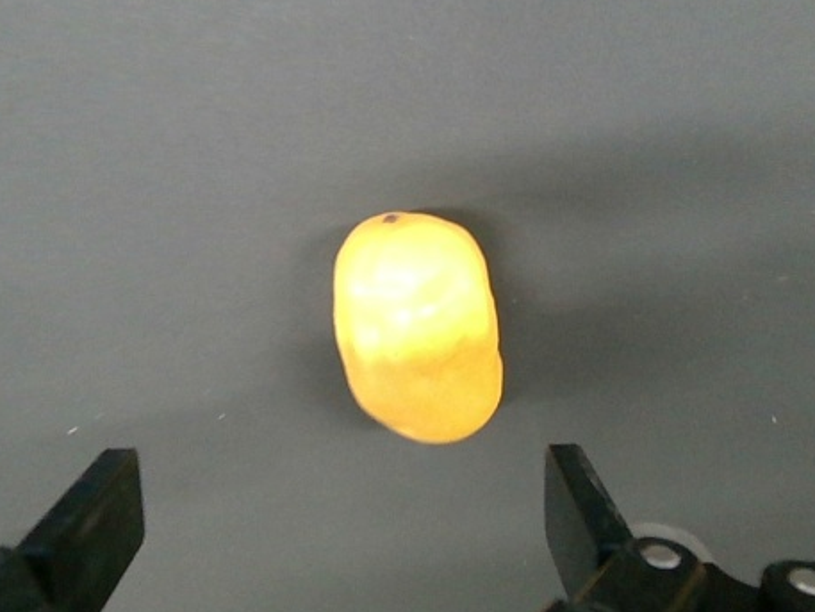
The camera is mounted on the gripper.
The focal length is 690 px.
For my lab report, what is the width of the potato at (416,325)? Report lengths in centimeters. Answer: 5.8 centimeters or so.
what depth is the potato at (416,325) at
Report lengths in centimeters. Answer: Somewhere near 23.3 centimeters.
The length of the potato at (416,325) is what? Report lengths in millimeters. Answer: About 84 millimeters, I think.
